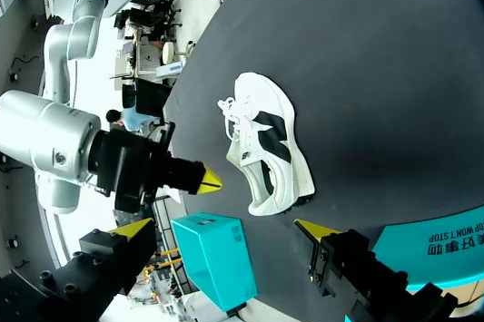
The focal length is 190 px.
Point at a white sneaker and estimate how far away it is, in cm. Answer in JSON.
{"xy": [263, 151], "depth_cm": 30.7}
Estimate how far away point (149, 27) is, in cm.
291.9
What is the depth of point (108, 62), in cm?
306.9
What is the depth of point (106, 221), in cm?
254.6
